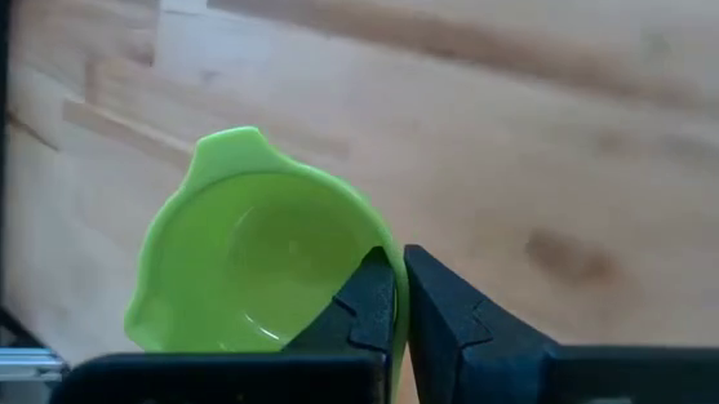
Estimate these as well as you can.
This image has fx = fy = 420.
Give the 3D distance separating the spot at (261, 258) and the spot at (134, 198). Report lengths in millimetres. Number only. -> 216
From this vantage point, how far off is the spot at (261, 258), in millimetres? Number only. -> 125
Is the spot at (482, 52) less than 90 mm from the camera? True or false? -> false
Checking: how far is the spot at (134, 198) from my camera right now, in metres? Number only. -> 0.297
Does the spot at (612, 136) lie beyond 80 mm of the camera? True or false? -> true
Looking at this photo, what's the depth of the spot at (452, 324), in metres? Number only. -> 0.067
